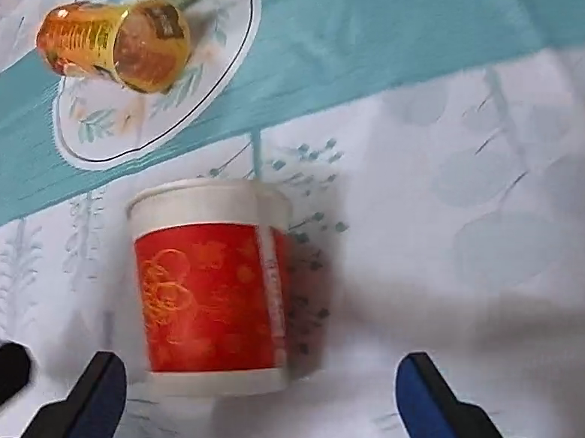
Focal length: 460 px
If the orange cup @ (113, 43) is tapped gently on its right side as the camera sees it, so it shifts a bit, are the red cup @ (212, 292) and the orange cup @ (113, 43) further apart or closer together afterwards?
A: closer together
B: further apart
B
A rope from the camera is just long enough to reach the orange cup @ (113, 43). Would it reach the red cup @ (212, 292) too?
A: no
B: yes
B
Compared with the red cup @ (212, 292), does the orange cup @ (113, 43) need the focus ring turned more toward minimum focus?
A: yes
B: no
B
To switch this shot from landscape to portrait, suppose you rotate it a quarter turn to the right, clockwise. Would the orange cup @ (113, 43) then sit below or above the red cup @ (212, 292)?
A: below
B: above
B
